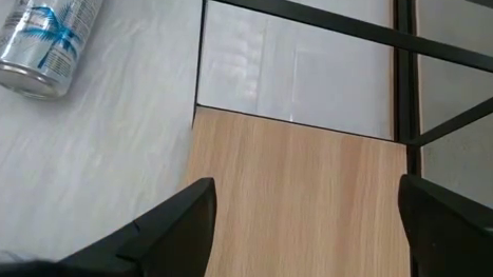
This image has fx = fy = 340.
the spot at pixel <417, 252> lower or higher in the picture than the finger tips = Lower.
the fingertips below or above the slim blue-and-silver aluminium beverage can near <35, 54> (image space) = Below.
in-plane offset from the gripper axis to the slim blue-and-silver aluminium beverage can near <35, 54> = Left 8 inches and up 1 inch.
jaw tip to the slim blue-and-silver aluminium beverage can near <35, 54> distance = 10 inches.
